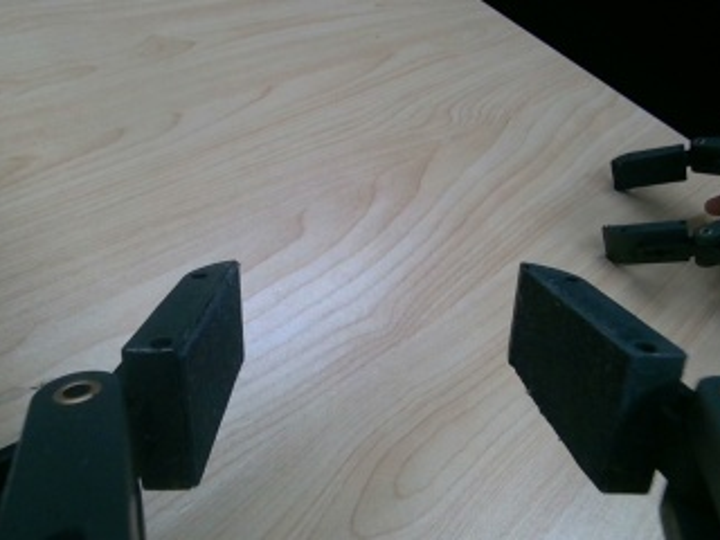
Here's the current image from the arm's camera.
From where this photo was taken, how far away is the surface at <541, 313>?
About 9 cm from the camera.
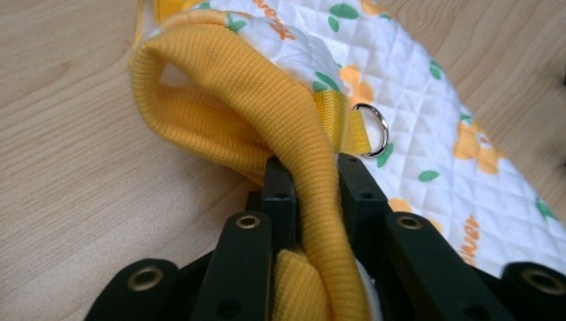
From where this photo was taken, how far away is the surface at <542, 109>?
About 18 cm from the camera.
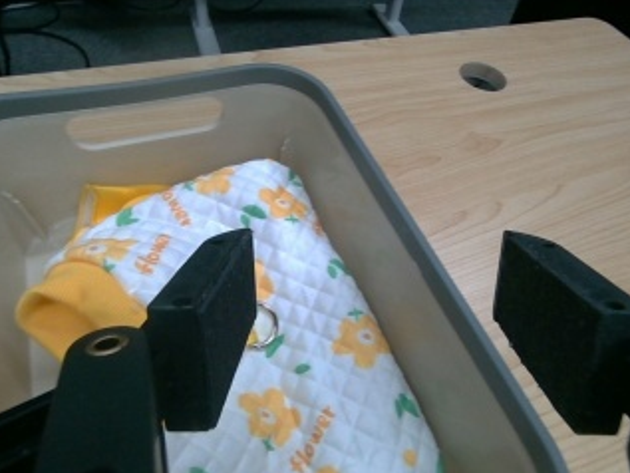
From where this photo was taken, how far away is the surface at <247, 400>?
About 20 cm from the camera.
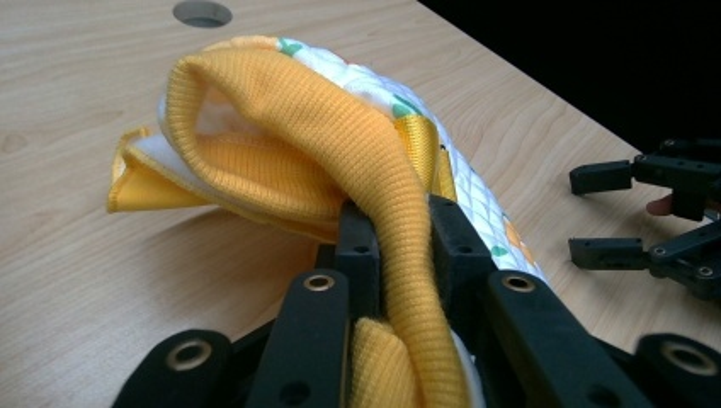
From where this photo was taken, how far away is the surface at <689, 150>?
About 25 cm from the camera.
